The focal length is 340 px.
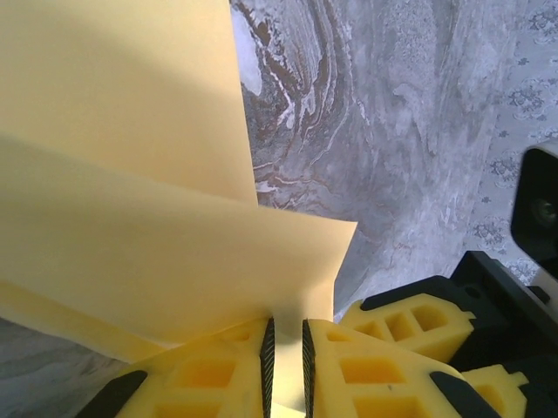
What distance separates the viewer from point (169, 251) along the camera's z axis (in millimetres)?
73

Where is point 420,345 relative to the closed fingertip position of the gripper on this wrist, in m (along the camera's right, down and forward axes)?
(0.045, 0.011, 0.022)

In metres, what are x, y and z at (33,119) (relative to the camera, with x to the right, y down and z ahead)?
(-0.039, -0.014, 0.052)

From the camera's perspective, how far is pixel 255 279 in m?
0.090

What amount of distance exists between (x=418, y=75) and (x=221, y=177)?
15.1 cm

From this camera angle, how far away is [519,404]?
0.097 metres

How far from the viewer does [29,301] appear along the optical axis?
0.188 ft

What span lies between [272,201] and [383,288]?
160mm

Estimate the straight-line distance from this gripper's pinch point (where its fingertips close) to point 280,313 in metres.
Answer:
0.009

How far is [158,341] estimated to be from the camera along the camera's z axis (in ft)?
0.258

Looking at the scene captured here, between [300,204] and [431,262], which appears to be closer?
[300,204]

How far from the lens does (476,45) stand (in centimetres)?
29.0

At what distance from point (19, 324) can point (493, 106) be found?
552 mm

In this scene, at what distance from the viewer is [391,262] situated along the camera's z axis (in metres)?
0.240

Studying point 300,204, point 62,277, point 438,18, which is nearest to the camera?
point 62,277

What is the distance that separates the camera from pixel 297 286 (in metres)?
0.102

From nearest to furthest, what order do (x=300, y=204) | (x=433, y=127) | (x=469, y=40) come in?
(x=300, y=204)
(x=433, y=127)
(x=469, y=40)

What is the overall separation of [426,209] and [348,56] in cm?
19.9

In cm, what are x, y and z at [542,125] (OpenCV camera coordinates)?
(41.3, -13.3, 53.8)

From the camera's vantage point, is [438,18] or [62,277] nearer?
[62,277]

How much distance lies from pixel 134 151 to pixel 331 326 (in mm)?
59

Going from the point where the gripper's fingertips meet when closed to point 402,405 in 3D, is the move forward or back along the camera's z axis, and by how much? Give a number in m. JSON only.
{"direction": "back", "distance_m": 0.035}

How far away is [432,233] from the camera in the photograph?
331 mm

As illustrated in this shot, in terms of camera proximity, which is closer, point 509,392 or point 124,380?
point 124,380

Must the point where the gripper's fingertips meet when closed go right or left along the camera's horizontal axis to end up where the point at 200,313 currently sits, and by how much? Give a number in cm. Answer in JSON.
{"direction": "left", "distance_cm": 2.1}

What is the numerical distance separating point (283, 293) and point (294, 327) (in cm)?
1.4

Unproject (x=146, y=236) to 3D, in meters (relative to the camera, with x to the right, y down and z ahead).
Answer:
(-0.028, 0.005, 0.069)
